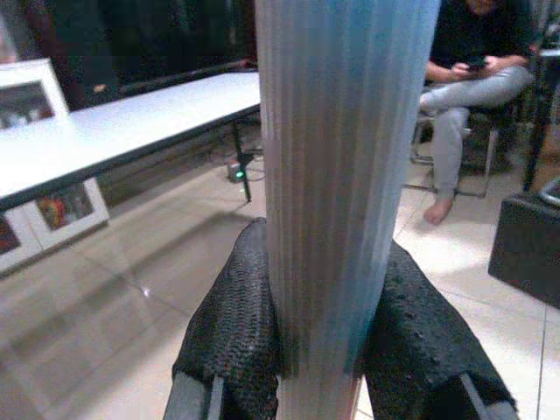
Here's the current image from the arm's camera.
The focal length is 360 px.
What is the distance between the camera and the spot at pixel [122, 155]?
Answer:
28.8 in
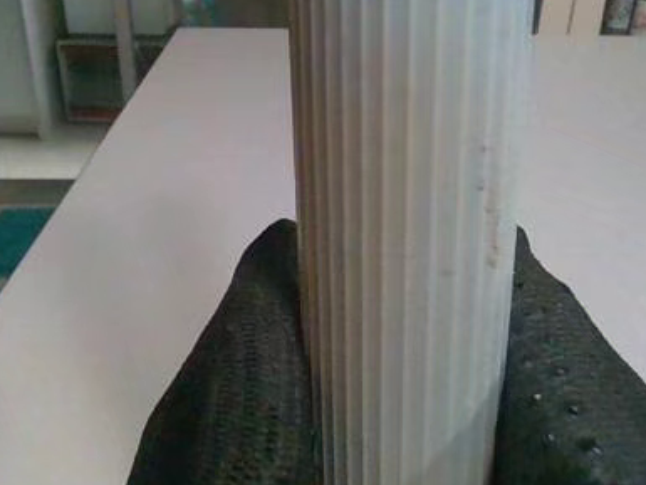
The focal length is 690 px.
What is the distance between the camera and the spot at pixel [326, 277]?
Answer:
2.6 in
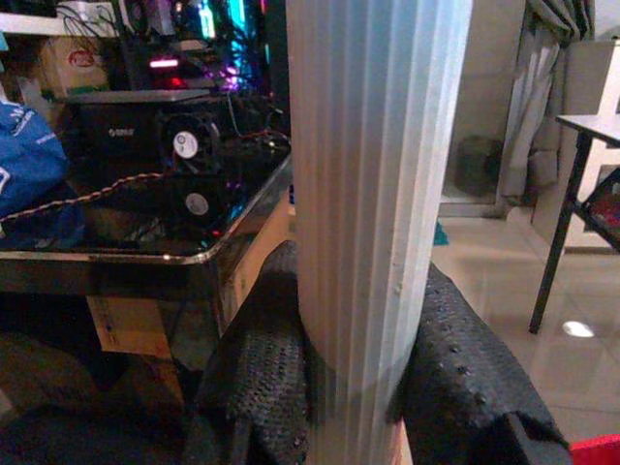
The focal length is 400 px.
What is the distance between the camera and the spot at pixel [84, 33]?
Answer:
39.9 in
